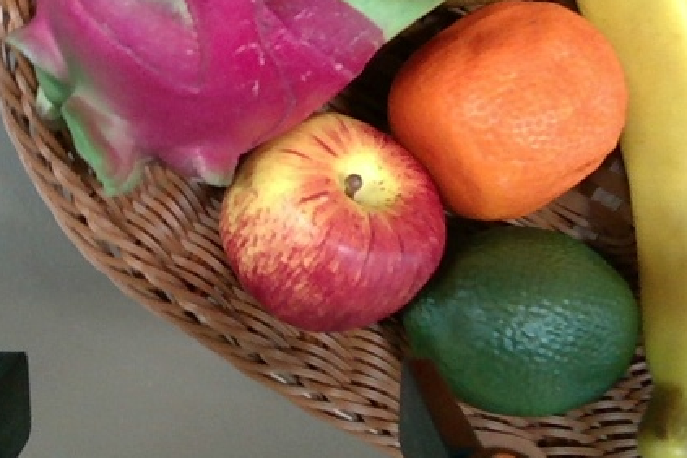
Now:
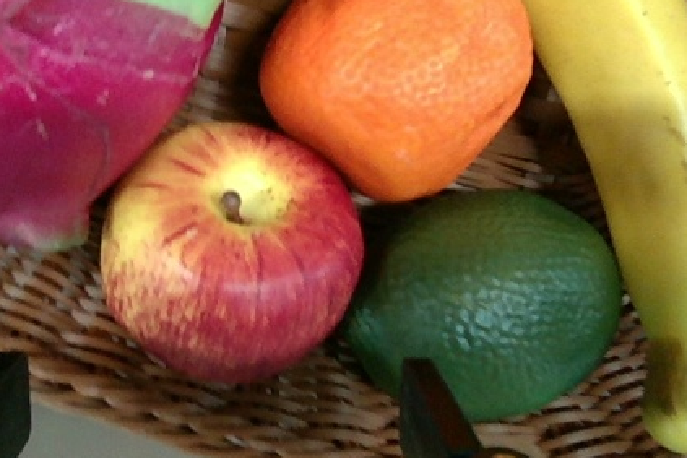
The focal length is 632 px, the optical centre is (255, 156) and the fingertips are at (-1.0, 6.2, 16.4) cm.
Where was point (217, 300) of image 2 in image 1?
[333, 257]
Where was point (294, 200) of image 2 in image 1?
[401, 195]
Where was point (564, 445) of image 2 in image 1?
[554, 454]
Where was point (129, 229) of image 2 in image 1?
[271, 183]
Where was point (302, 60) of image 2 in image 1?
[443, 86]
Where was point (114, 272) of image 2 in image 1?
[247, 214]
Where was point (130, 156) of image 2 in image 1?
[290, 126]
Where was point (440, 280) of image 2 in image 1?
[501, 289]
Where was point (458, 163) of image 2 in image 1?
[541, 200]
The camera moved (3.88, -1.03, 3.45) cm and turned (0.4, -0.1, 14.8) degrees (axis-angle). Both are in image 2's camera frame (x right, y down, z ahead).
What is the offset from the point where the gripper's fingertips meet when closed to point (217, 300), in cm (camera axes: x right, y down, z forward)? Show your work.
Same point in image 1: (333, 257)
Lens distortion: small
Corrected for the turn = (333, 257) rotated by (-0.4, 0.1, -14.8) degrees = (358, 238)
Shift in x = 358 - 217 = 141 px
Pixels from centre = 358 - 255 = 103 px
Depth = (focal length · move right - pixels from centre · move ahead) / shift = (632 · 3.88 - 103 · 3.45) / 141 = (2452.16 - 355.35) / 141 = 2096.81 / 141 = 14.9 cm
Right of the camera = (x - centre x) · depth / focal length = (217 - 255) · 14.9 / 632 = -0.9 cm
Down from the camera = (y - centre y) · depth / focal length = (300 - 156) · 14.9 / 632 = 3.4 cm
Offset = (right, down, depth) - fingertips = (-0.9, 3.4, 14.9) - (-1.0, 6.2, 16.4) = (0.1, -2.8, -1.5) cm
Would the fingertips close on that exact spot? no
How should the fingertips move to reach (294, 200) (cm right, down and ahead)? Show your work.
Same point in image 1: (401, 195)
Lens distortion: small
Corrected for the turn = (401, 195) rotated by (-0.4, 0.1, -14.8) degrees = (408, 161)
Shift in x = 408 - 294 = 114 px
Pixels from centre = 408 - 255 = 153 px
Depth = (focal length · move right - pixels from centre · move ahead) / shift = (632 · 3.88 - 153 · 3.45) / 114 = (2452.16 - 527.85) / 114 = 1924.31 / 114 = 16.9 cm
Right of the camera = (x - centre x) · depth / focal length = (294 - 255) · 16.9 / 632 = 1.0 cm
Down from the camera = (y - centre y) · depth / focal length = (200 - 156) · 16.9 / 632 = 1.2 cm
Offset = (right, down, depth) - fingertips = (1.0, 1.2, 16.9) - (-1.0, 6.2, 16.4) = (2.0, -5.0, 0.5) cm
Would the fingertips close on that exact spot? no
